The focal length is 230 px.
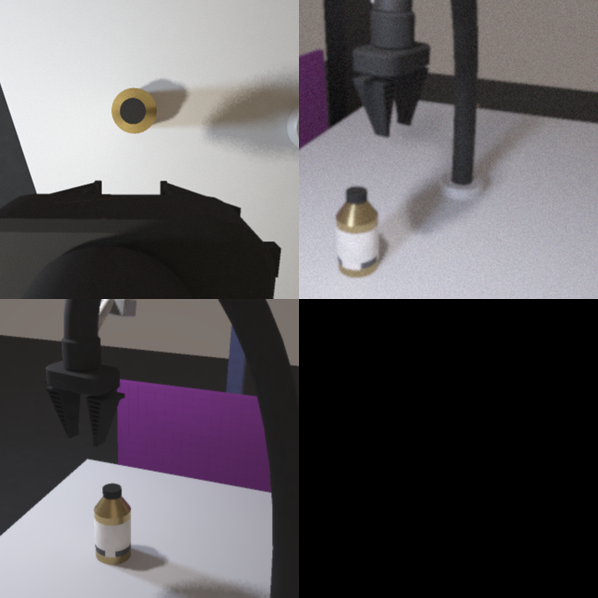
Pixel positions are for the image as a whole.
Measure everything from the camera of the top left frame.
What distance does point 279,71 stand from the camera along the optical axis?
0.382m

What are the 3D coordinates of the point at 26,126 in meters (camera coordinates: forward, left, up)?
(0.384, 0.209, 0.039)

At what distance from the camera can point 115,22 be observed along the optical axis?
14.21 inches

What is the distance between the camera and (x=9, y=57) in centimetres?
36.4

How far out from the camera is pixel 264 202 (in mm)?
420

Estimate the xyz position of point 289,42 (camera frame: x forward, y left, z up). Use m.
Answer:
(0.375, -0.226, 0.172)

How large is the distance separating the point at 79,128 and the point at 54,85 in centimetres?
8.1

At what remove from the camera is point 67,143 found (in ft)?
1.282

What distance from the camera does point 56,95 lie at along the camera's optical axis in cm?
37.7

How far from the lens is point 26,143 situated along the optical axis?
0.389 metres

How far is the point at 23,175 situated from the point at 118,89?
42.88 inches

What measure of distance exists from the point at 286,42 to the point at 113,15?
281 mm

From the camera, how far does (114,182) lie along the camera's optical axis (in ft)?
1.328

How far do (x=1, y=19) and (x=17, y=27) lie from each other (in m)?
0.027

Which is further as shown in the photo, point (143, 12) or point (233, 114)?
point (233, 114)
